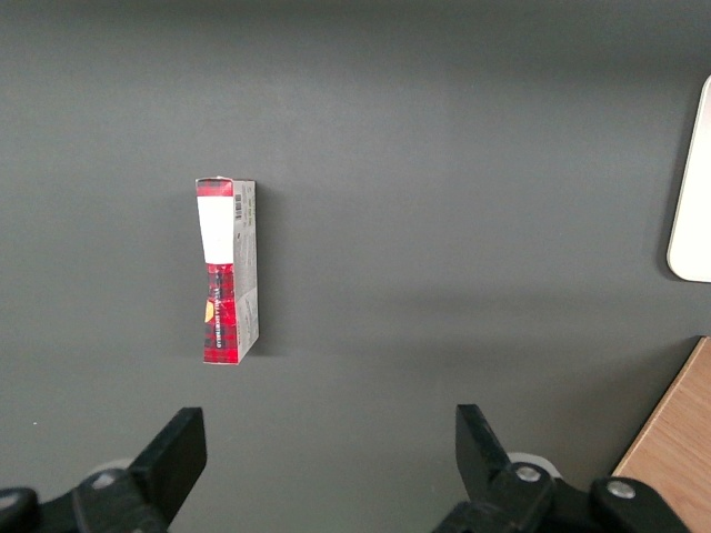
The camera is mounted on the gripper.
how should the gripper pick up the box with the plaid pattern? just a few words gently, across its narrow sides
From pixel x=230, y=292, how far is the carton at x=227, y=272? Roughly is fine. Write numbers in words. Two centimetres.
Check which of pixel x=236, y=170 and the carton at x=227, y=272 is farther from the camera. Pixel x=236, y=170.
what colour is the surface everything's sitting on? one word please grey
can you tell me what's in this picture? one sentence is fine a slim red and white box with a plaid pattern lies on a plain grey surface, with black gripper fingers at the bottom and parts of a white object and a wooden one at the right edge.
